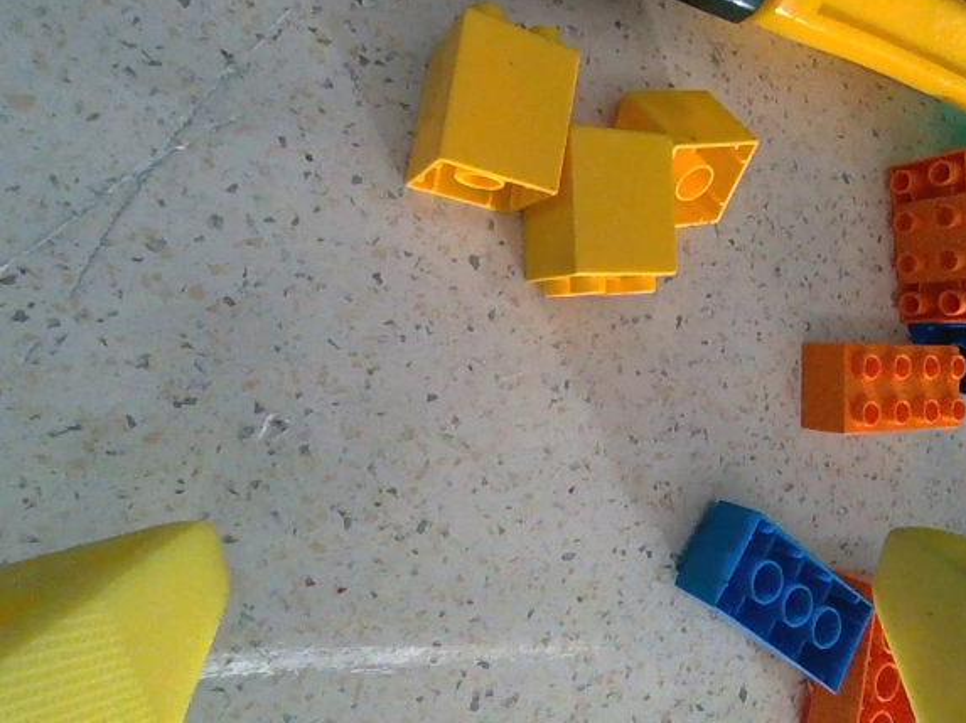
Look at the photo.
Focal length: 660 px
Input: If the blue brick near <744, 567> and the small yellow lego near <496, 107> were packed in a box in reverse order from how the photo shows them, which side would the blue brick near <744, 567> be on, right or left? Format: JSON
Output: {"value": "left"}
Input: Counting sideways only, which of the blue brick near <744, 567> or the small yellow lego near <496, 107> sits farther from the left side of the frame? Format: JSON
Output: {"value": "the blue brick"}
